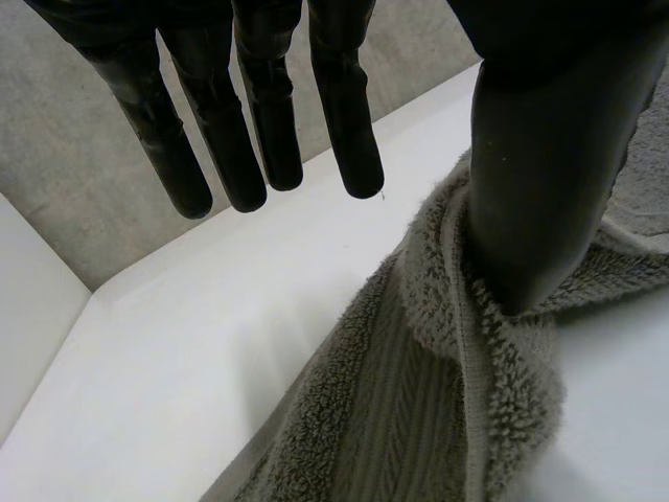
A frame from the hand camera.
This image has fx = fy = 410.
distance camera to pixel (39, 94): 54.2 centimetres
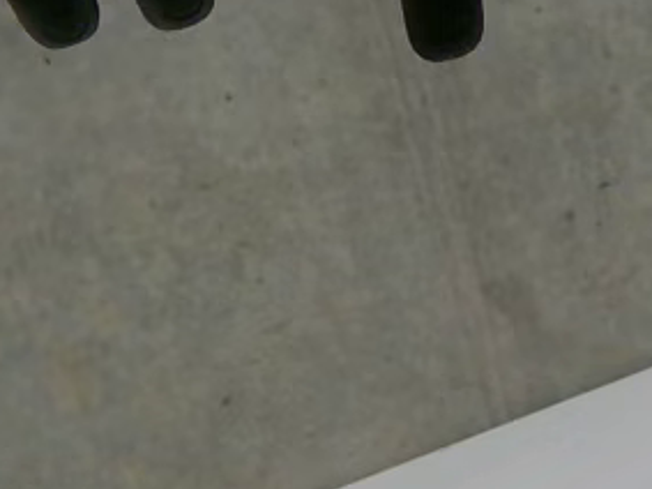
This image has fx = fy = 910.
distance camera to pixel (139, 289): 68.2 centimetres
